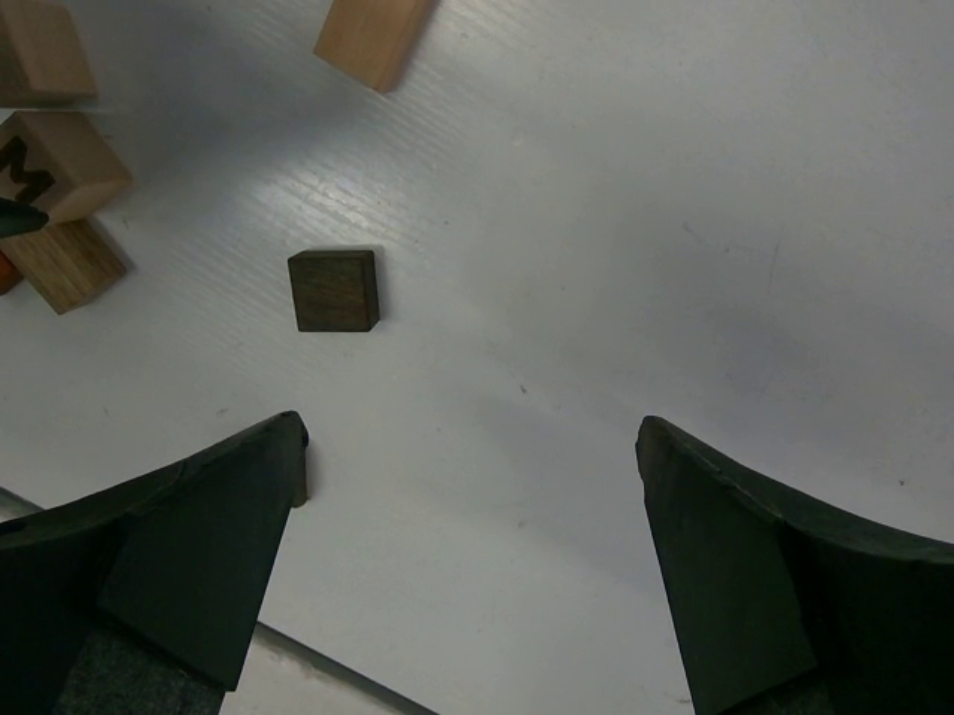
Query: What does the dark square block at (333, 282) measure across?
Result: Best guess: 3.2 centimetres.
Query: So how far away from us is the longer light tan wood block at (61, 170) in this picture?
Result: That's 20.3 centimetres.
